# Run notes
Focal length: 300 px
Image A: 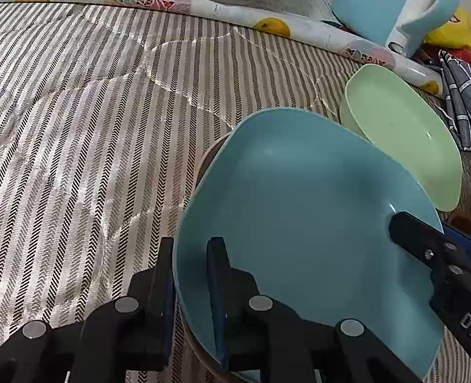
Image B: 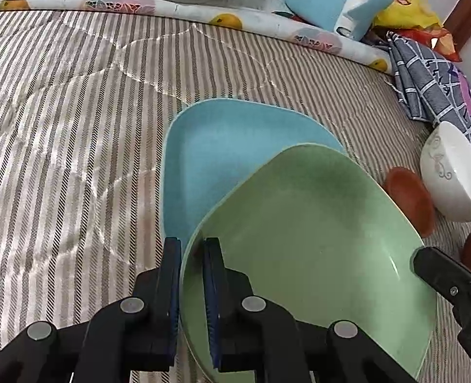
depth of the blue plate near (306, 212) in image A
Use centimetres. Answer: ~16.2 cm
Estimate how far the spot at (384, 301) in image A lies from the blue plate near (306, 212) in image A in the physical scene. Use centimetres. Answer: ~7.0 cm
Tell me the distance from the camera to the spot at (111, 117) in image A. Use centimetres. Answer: ~17.3 cm
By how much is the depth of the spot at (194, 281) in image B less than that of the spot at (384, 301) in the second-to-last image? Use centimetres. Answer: 2.9 cm
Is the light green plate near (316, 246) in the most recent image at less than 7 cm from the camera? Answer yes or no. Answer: No
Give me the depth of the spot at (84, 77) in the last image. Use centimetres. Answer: ~21.3 cm
